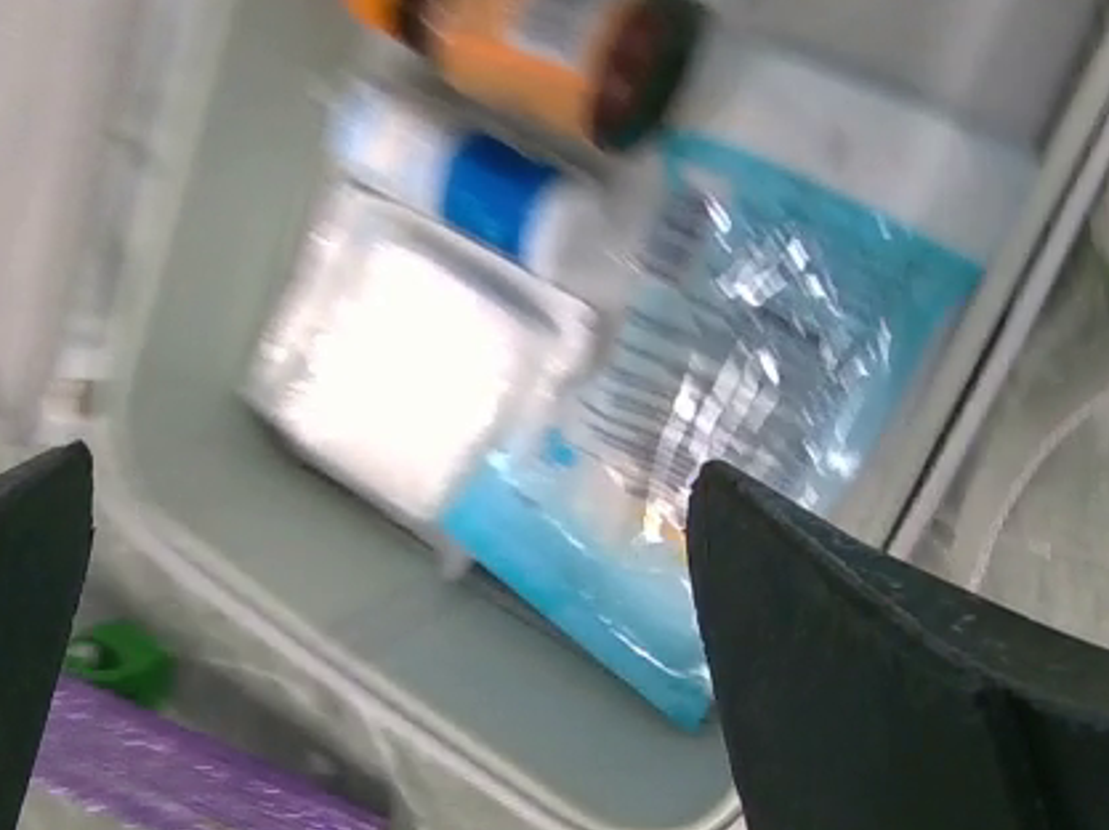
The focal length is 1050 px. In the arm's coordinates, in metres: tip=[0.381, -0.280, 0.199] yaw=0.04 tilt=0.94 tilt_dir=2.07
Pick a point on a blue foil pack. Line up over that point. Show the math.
Blue foil pack: pixel (753, 352)
Spot straight below the gripper: (716, 385)
Error right in the image ≈ 0.009 m
Error up in the image ≈ 0.010 m
Image right, in the arm's axes = (cos(yaw), sin(yaw)) = (cos(0.04), sin(0.04)) = (0.999, 0.040)
Image up, in the arm's axes = (-sin(yaw), cos(yaw)) = (-0.040, 0.999)
Move = error right * image right + error up * image up = 0.009 * (0.999, 0.040) + 0.010 * (-0.040, 0.999) = (0.009, 0.010) m
Goal = tip + move = (0.381, -0.280) + (0.009, 0.010) = (0.390, -0.270) m
Distance to move = sqrt(0.009^2 + 0.010^2) = 0.013 m
Lined up before moving (within 0.02 m)? 0.013 < 0.02, so yes
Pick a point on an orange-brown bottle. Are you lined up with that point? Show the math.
Orange-brown bottle: pixel (514, 41)
Spot straight below the gripper: (716, 385)
Error right in the image ≈ -0.046 m
Error up in the image ≈ 0.091 m
Image right, in the arm's axes = (cos(yaw), sin(yaw)) = (cos(0.04), sin(0.04)) = (0.999, 0.040)
Image up, in the arm's axes = (-sin(yaw), cos(yaw)) = (-0.040, 0.999)
Move = error right * image right + error up * image up = -0.046 * (0.999, 0.040) + 0.091 * (-0.040, 0.999) = (-0.050, 0.089) m
Goal = tip + move = (0.381, -0.280) + (-0.050, 0.089) = (0.331, -0.191) m
Distance to move = sqrt((-0.050)^2 + 0.089^2) = 0.102 m
Lined up (within 0.02 m)? 0.102 >= 0.02, so no
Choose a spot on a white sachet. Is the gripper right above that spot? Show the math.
White sachet: pixel (410, 336)
Spot straight below the gripper: (716, 385)
Error right in the image ≈ -0.098 m
Error up in the image ≈ 0.010 m
Image right, in the arm's axes = (cos(yaw), sin(yaw)) = (cos(0.04), sin(0.04)) = (0.999, 0.040)
Image up, in the arm's axes = (-sin(yaw), cos(yaw)) = (-0.040, 0.999)
Move = error right * image right + error up * image up = -0.098 * (0.999, 0.040) + 0.010 * (-0.040, 0.999) = (-0.098, 0.006) m
Goal = tip + move = (0.381, -0.280) + (-0.098, 0.006) = (0.283, -0.274) m
Distance to move = sqrt((-0.098)^2 + 0.006^2) = 0.098 m
Lined up (within 0.02 m)? 0.098 >= 0.02, so no
